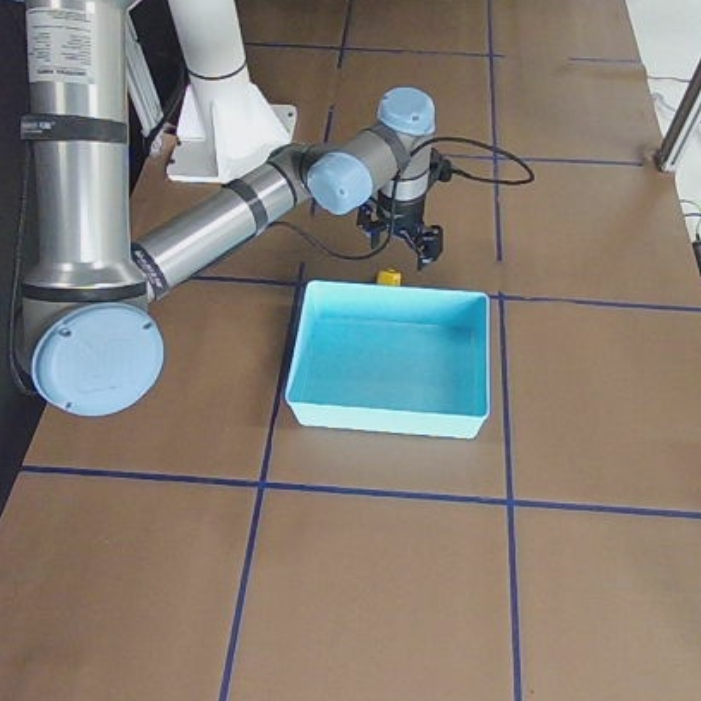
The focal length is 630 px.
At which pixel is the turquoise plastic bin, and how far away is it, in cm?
(399, 359), 115.3 cm
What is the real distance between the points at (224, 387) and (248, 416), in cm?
7.6
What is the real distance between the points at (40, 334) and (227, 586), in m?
0.523
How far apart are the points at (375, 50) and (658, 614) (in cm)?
144.3
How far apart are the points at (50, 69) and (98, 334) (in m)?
0.241
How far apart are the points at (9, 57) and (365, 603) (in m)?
1.041
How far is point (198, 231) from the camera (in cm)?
81.2
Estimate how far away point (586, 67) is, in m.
1.662
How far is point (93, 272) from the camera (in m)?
0.602
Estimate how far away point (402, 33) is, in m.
1.768
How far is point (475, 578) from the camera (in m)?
0.942
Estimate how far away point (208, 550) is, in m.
0.965
